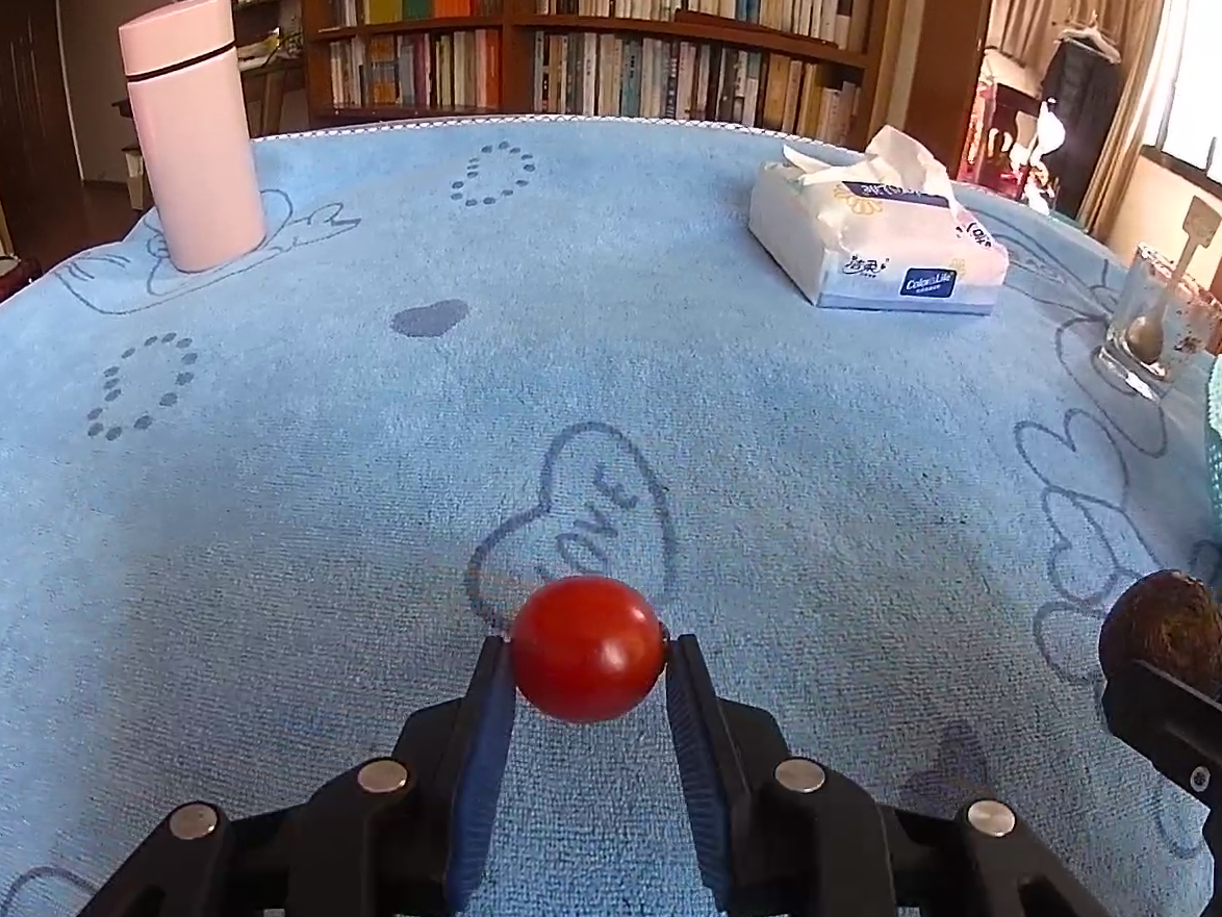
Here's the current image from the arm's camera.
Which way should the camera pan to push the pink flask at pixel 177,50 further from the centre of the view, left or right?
right
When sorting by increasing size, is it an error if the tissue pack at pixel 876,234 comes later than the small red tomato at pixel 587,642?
no
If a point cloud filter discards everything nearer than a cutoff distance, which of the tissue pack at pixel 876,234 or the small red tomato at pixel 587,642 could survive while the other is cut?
the tissue pack
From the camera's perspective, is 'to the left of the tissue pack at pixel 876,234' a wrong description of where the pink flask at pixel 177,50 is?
no
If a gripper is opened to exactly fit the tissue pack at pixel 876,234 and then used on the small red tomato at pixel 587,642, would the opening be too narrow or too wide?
too wide
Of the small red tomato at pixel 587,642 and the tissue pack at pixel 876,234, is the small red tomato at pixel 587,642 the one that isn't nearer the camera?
no
